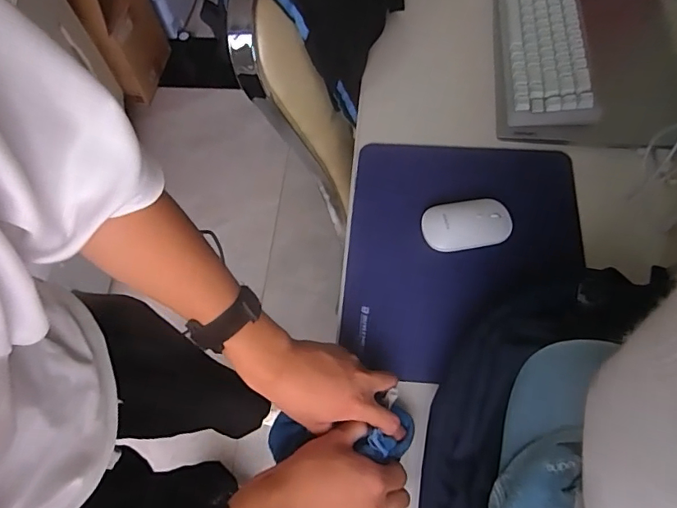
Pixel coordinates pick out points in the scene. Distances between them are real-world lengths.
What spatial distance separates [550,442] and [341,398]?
171 millimetres

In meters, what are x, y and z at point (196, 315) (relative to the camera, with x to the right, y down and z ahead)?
(-0.111, 0.048, 0.380)

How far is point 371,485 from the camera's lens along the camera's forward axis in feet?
1.291

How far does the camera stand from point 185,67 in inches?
76.39

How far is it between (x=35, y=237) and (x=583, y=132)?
0.617 metres

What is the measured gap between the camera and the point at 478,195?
0.606 m

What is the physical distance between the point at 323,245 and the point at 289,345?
3.440 ft

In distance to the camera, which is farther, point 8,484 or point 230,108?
point 230,108

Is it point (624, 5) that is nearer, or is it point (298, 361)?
point (298, 361)

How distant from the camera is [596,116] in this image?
609mm

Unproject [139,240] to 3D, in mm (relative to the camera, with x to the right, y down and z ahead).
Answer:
(-147, -10, 362)

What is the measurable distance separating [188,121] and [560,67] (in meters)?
1.413

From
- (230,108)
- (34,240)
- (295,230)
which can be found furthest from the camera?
(230,108)

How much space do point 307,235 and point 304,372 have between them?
3.657 feet

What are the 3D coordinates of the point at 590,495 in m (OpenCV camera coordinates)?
(0.108, 0.103, 0.202)

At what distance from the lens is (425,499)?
0.433 metres

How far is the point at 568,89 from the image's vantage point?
0.610m

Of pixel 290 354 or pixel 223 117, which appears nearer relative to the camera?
pixel 290 354

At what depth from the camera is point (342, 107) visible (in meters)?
0.711

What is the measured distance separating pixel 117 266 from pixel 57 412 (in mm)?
161

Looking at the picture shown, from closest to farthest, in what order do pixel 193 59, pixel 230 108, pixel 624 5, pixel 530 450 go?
pixel 530 450 < pixel 624 5 < pixel 230 108 < pixel 193 59

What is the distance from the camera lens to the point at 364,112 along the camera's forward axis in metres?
0.822

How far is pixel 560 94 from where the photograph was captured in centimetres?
61.2
